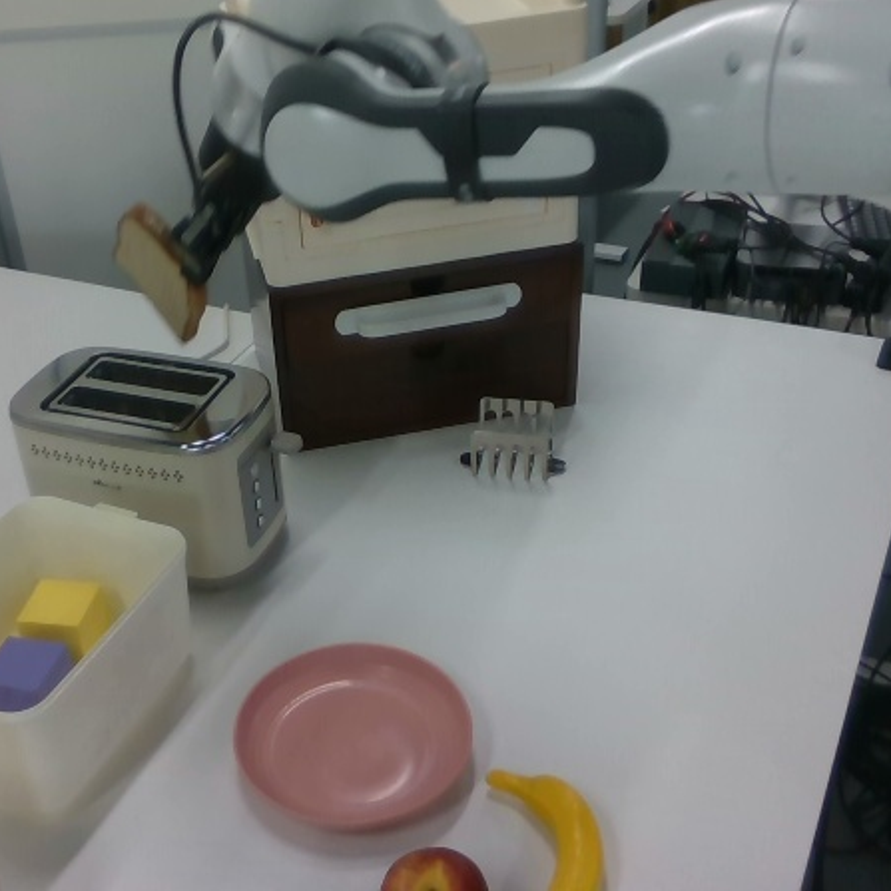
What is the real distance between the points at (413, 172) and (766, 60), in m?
0.20
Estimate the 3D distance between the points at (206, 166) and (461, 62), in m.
0.23
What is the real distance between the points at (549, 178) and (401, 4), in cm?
17.9
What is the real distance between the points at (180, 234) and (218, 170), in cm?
6.0
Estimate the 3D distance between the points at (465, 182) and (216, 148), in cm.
26.9
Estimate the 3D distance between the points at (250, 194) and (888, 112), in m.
0.47
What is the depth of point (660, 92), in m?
0.66
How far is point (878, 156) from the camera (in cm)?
62.3
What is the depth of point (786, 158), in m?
0.65
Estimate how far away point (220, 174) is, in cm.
92.8
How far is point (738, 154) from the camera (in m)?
0.66
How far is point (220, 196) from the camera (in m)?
0.94
